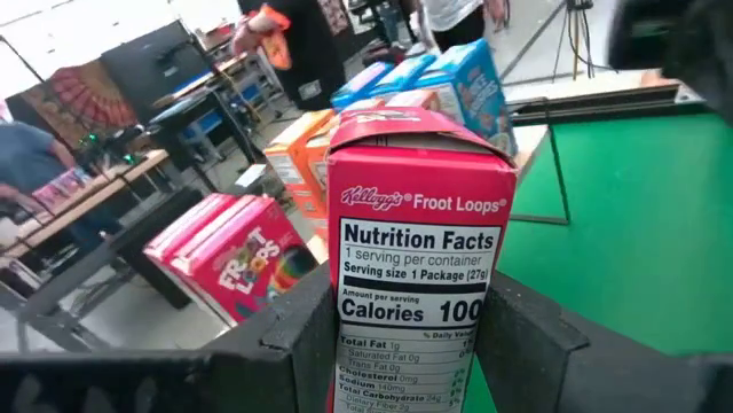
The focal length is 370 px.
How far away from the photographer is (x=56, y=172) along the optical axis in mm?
2491

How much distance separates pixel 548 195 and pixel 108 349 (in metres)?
2.729

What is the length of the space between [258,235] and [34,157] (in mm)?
3045

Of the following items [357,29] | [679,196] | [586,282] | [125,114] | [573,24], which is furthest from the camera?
[357,29]

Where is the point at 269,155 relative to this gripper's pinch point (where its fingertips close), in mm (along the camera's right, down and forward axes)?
(-108, -73, 255)

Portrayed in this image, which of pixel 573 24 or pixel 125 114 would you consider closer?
pixel 573 24

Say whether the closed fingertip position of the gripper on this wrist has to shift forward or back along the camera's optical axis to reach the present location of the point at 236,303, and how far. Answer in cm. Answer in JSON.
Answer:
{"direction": "forward", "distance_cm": 13.5}

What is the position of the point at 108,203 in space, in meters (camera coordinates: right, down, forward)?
(-1.831, -0.045, 2.574)

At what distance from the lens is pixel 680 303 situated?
35.0 centimetres

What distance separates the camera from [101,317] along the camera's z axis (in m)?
2.674

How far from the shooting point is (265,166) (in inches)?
136.78

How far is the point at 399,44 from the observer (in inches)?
176.22

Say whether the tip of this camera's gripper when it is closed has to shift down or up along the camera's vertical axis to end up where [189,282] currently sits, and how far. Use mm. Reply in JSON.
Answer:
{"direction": "down", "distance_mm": 27}

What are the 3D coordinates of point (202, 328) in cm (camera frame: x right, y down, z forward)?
(-92.7, 65.5, 204.1)

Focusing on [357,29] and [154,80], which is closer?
[154,80]

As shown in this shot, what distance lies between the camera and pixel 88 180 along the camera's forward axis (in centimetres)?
250.5

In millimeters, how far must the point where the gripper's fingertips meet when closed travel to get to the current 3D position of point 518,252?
418

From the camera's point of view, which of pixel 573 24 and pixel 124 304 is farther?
pixel 124 304

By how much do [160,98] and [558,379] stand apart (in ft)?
11.955

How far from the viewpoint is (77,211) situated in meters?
2.251

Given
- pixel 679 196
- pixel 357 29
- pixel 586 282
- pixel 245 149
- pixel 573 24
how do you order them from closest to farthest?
pixel 586 282, pixel 679 196, pixel 573 24, pixel 245 149, pixel 357 29

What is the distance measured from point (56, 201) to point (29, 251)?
14.39 inches

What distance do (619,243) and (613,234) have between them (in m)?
0.017

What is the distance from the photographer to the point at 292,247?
0.274 metres

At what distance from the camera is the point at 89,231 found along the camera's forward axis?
2.532 metres

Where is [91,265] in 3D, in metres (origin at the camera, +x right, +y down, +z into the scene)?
(-1.841, 0.366, 2.426)

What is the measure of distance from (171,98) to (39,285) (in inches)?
66.38
